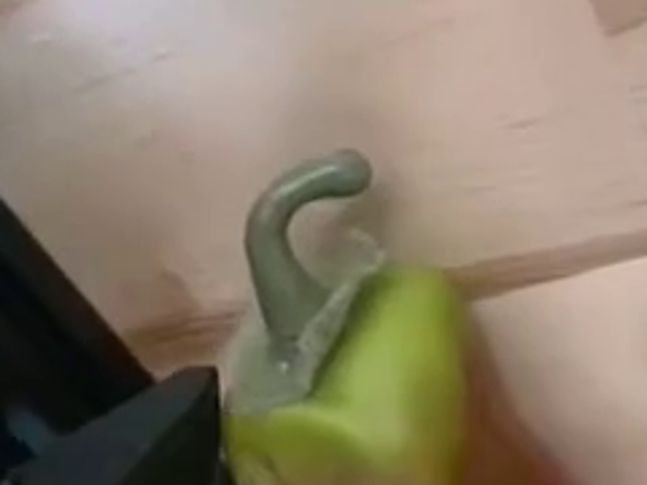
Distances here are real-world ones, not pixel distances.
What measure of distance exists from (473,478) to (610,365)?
0.026 m

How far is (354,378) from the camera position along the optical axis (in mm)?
101

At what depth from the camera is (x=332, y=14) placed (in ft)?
0.322

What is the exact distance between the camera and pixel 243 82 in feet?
0.350

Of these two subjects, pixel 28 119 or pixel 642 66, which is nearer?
pixel 642 66

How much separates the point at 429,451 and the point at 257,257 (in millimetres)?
31

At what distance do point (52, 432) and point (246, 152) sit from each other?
0.153ft

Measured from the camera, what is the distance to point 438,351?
10.5cm

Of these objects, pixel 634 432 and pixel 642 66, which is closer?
pixel 642 66

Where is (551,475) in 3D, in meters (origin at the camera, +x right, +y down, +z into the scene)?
(0.035, 0.036, 0.131)

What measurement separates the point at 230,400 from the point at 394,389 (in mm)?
22

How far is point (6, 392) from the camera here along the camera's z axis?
0.117m

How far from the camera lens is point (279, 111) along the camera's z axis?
0.108m

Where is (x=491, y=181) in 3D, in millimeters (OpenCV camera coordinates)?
(21, -7, 106)

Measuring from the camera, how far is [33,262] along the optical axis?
125 mm

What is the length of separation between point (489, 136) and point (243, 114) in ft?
0.099

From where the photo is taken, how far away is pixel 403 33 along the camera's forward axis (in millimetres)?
98

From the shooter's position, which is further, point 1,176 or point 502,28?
point 1,176

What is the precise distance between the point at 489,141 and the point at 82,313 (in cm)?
6.6

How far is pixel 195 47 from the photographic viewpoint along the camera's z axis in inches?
4.14

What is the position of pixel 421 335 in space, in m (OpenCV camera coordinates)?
(0.012, 0.011, 0.105)
